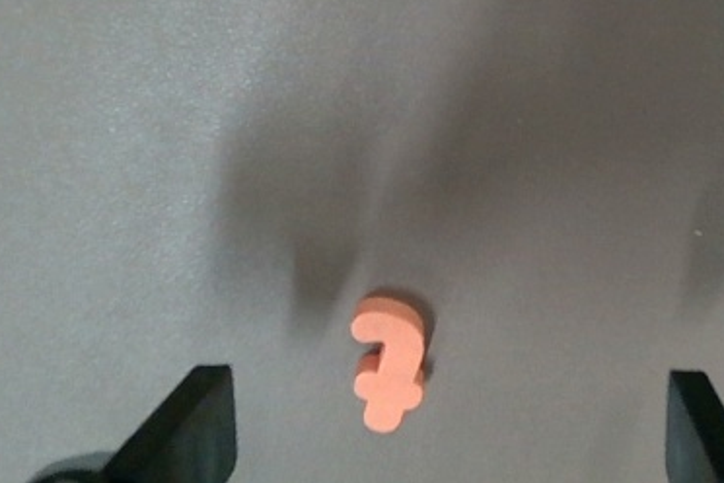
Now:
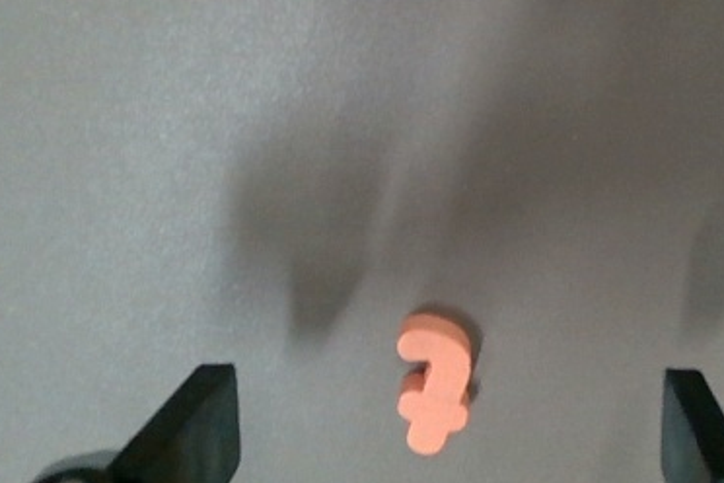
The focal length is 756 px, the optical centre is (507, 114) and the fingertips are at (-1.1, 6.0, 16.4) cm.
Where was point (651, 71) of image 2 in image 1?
[633, 53]
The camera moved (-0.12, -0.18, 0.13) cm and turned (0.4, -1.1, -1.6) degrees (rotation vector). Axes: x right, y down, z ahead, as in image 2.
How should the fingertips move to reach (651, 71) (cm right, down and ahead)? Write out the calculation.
Same point in image 1: (633, 53)
Lens distortion: small
Corrected for the turn = (633, 53) rotated by (-0.4, 1.1, 1.6) degrees = (649, 62)
Parallax in y = 62 − 71 = -9 px, too small to triangulate
Depth by eye ≈ 16.5 cm
Right of the camera = (x − centre x) × depth ÷ focal length = (651 − 507) × 16.5 ÷ 756 = 3.1 cm
Down from the camera = (y − centre y) × depth ÷ focal length = (71 − 114) × 16.5 ÷ 756 = -0.9 cm
Offset = (right, down, depth) − fingertips = (3.1, -0.9, 16.5) − (-1.1, 6.0, 16.4) = (4.2, -6.9, 0.1) cm
Between the fingers? no
